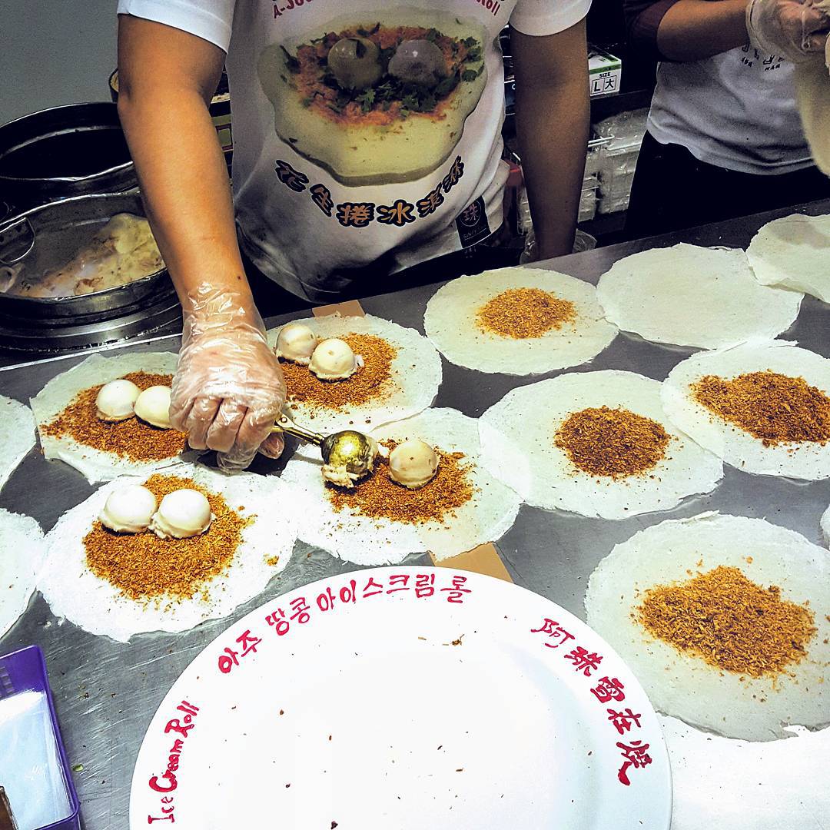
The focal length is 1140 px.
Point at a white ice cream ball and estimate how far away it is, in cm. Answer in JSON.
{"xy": [182, 515], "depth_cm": 91.8}
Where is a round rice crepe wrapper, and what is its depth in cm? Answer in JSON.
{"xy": [167, 611], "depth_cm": 87.4}
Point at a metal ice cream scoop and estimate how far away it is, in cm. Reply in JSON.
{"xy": [335, 446], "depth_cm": 97.5}
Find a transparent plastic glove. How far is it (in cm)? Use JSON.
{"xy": [227, 380], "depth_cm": 92.8}
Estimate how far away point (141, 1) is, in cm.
94.3
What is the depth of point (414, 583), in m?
0.848
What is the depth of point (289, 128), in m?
1.120
